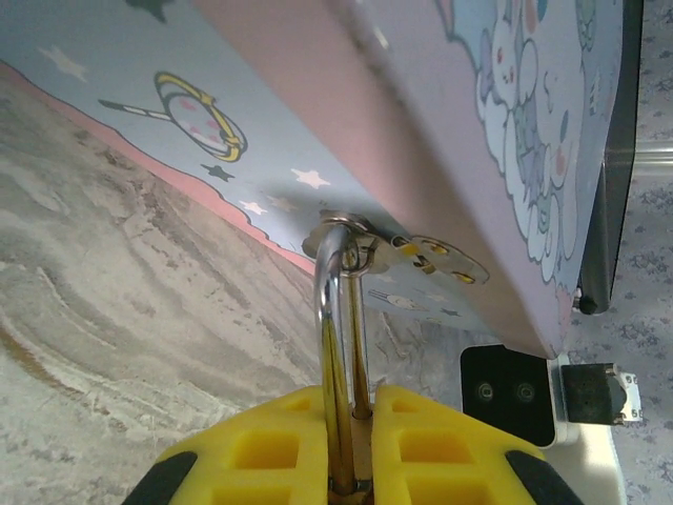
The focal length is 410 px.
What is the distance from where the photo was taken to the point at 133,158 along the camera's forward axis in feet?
0.29

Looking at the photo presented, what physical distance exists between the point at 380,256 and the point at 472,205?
1.22 inches

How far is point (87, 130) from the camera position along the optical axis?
0.272 feet

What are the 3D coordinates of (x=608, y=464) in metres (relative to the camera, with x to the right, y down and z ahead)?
(0.103, 0.082, 0.157)

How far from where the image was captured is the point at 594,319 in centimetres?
64.4

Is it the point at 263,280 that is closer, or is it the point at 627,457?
the point at 263,280

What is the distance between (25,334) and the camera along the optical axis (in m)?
0.08

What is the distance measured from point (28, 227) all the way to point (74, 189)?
1.1 cm

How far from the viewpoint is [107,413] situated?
0.09 meters

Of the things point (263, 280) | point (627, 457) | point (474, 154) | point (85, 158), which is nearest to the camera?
point (474, 154)

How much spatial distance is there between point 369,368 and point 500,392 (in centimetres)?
5.7

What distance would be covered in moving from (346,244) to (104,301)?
0.185ft

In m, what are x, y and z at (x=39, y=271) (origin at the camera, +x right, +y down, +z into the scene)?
(-0.059, 0.004, 0.080)

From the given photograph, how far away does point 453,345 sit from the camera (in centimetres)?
26.4

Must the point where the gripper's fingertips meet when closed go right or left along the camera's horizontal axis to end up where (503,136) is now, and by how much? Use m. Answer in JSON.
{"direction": "right", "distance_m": 0.026}

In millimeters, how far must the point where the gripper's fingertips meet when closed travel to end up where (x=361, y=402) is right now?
18

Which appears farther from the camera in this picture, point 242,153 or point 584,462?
point 584,462

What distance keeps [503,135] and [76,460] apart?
109 mm

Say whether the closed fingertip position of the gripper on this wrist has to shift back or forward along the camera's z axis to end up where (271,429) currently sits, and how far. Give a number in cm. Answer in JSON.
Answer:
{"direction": "back", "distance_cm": 2.3}

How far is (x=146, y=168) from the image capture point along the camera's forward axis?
93mm

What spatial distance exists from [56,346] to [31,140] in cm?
4.1

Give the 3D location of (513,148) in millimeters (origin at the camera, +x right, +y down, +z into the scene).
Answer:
(31, -19, 73)

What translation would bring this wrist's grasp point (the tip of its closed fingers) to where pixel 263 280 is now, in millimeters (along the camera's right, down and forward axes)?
(-25, -27, 34)

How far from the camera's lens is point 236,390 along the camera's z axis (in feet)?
0.41

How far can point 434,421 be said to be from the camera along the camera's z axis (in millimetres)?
72

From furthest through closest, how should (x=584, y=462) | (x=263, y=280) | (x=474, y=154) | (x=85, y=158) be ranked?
(x=584, y=462), (x=263, y=280), (x=85, y=158), (x=474, y=154)

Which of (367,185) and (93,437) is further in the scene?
(93,437)
